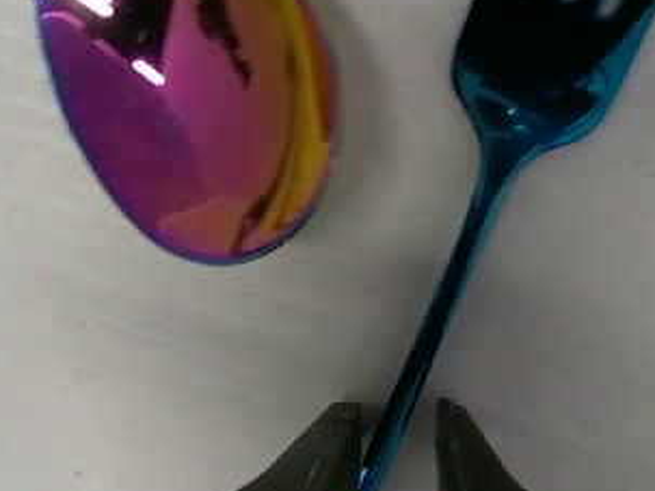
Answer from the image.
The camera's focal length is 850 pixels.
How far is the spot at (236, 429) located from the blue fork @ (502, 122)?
7.2cm

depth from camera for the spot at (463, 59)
12.0cm

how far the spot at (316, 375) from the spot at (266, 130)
5.6cm

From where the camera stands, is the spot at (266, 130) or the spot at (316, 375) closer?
the spot at (266, 130)

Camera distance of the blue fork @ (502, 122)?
12.2cm

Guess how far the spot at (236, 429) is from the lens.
15.3cm

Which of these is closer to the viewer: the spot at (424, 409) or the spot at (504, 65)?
the spot at (504, 65)

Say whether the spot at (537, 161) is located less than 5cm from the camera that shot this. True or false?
false

